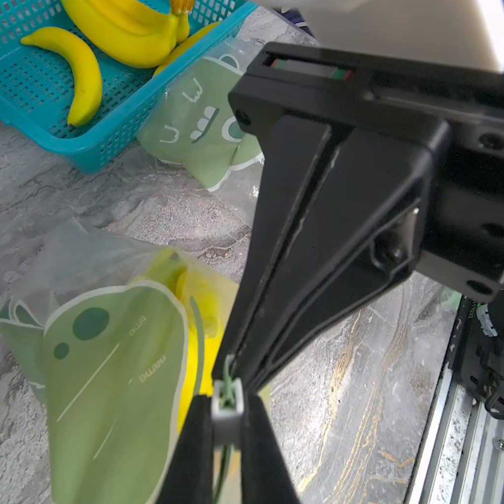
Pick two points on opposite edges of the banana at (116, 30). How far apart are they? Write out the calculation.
Actual size ≈ 13.5 cm
Opposite edges: (70, 18), (174, 46)
Size in pixels = √((174 − 70)² + (46 − 18)²) = 108 px
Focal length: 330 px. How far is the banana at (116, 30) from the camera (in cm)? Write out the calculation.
Distance = focal length × actual size ÷ size in pixels = 330 × 13.5 ÷ 108 = 41.2 cm
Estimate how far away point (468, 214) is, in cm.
10.0
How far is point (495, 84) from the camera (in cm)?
8.2
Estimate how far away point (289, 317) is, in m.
0.101
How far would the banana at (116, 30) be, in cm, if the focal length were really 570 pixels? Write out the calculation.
Distance = focal length × actual size ÷ size in pixels = 570 × 13.5 ÷ 108 = 71.2 cm
